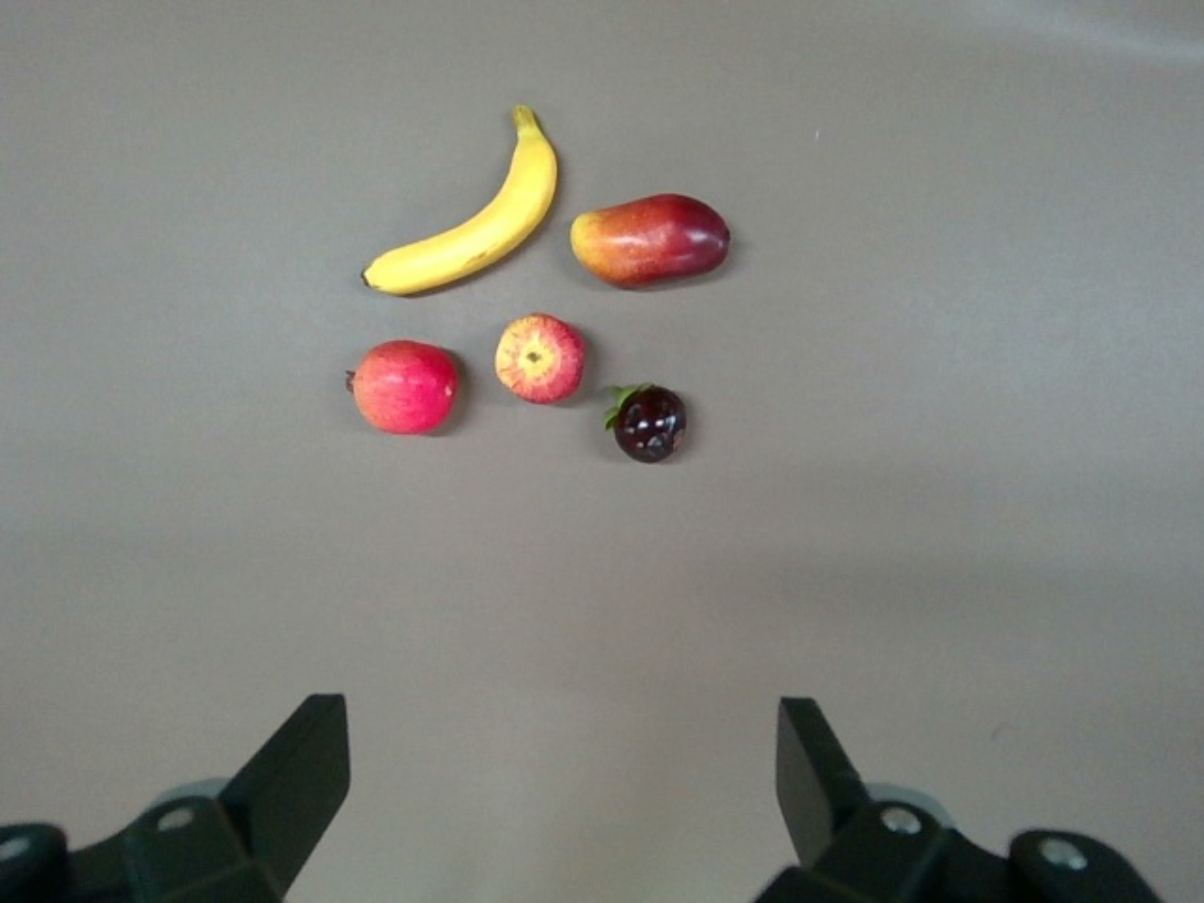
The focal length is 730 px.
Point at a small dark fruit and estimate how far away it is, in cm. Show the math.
Position in the image: (646, 418)
Edges: (606, 423), (685, 423)
Size in pixels = 685 - 606 = 79 px
Real size ≈ 6.4 cm
Depth = focal length · real size / size in pixels = 730 · 6.4 / 79 = 59.1 cm
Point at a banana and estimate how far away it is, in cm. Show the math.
Position in the image: (424, 264)
Edges: (408, 294), (548, 142)
Size in pixels = √((548 - 408)² + (294 - 142)²) = 207 px
Real size ≈ 16.5 cm
Depth = focal length · real size / size in pixels = 730 · 16.5 / 207 = 58.2 cm
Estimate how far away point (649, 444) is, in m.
0.567
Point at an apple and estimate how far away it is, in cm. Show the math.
Position in the image: (540, 348)
Edges: (526, 400), (554, 316)
Size in pixels = √((554 - 526)² + (400 - 316)²) = 89 px
Real size ≈ 6.7 cm
Depth = focal length · real size / size in pixels = 730 · 6.7 / 89 = 55.0 cm
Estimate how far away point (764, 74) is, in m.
0.578
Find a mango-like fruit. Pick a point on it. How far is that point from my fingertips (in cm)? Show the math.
Where the fingertips would meet: pixel (562, 735), depth ≈ 16.4 cm
Mango-like fruit: pixel (653, 239), depth ≈ 54.4 cm
Forward = object depth - fingertip depth = 54.4 - 16.4 = 38.0 cm
Right of the fingertips ≈ 4.4 cm
Down from the fingertips ≈ -22.6 cm
Total distance = √(forward² + right² + down²) = √(38.0² + 4.4² + (-22.6)²) = 44.4 cm
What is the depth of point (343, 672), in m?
0.660
